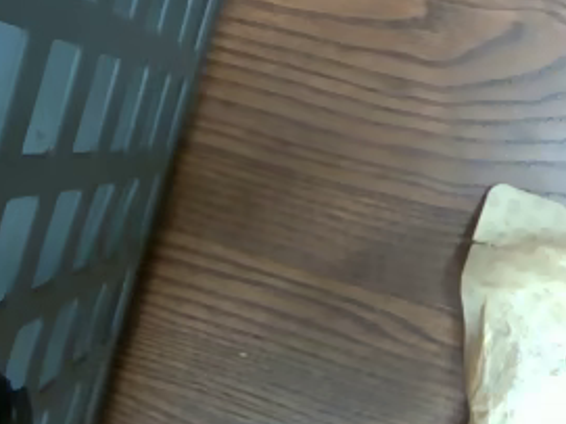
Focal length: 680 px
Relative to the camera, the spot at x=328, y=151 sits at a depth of 0.28 m.
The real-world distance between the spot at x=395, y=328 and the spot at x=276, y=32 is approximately 0.13 m.
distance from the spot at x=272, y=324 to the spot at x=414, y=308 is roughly 0.06 m
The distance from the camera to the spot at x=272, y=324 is 0.29 m.
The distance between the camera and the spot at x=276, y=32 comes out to 0.28 m.
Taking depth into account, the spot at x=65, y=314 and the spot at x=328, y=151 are 0.12 m apart.
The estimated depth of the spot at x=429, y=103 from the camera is 0.27 m.
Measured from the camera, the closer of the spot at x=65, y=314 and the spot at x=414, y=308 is the spot at x=65, y=314.
